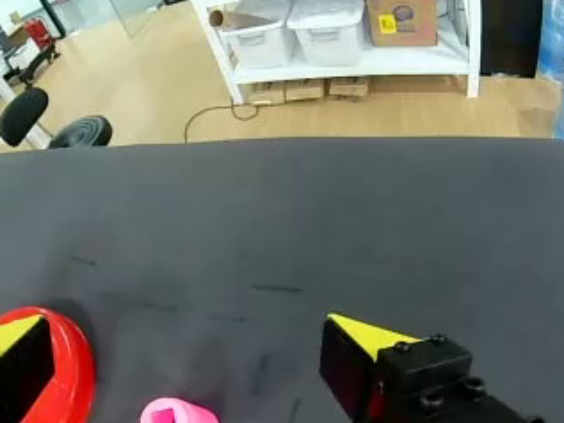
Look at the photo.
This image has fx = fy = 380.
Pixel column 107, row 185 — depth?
446 millimeters.
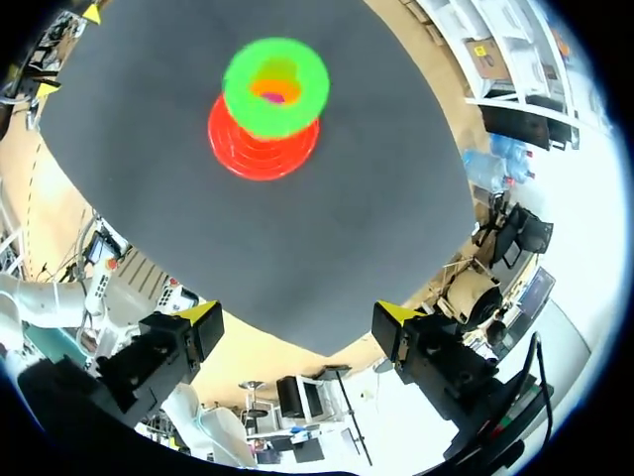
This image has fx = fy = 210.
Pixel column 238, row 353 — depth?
1501 millimeters.
